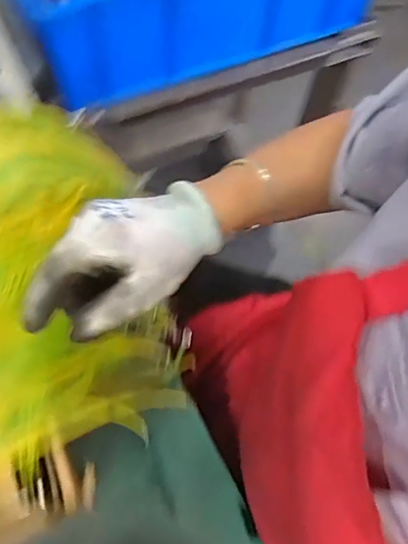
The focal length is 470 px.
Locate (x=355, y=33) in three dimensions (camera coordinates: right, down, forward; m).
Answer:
(0.222, -0.357, 0.709)

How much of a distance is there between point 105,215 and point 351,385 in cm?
17.1

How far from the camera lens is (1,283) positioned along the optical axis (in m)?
0.372

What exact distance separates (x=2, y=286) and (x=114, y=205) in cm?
13.9

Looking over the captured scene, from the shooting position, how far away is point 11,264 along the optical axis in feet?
1.237

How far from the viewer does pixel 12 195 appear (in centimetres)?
41.9

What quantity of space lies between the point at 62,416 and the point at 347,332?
22.6cm

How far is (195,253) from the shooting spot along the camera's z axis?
32.7cm

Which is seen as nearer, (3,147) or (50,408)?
(50,408)

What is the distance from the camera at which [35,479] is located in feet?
1.132

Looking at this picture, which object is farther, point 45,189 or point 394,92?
point 45,189

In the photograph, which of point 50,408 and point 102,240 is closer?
point 102,240

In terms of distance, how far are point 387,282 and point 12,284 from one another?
278 millimetres

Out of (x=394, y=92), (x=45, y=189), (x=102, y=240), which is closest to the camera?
(x=102, y=240)

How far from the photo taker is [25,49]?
0.559 metres

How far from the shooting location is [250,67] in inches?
27.52

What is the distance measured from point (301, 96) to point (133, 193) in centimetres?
102.6

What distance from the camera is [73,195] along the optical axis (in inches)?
17.36

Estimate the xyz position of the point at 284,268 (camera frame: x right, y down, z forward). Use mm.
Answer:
(106, -7, 654)

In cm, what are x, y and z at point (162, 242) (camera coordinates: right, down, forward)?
(-2.9, -2.0, 30.4)

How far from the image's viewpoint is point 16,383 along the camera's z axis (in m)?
0.355

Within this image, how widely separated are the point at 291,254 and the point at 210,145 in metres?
0.761

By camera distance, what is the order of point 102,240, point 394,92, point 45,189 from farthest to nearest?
point 45,189
point 394,92
point 102,240
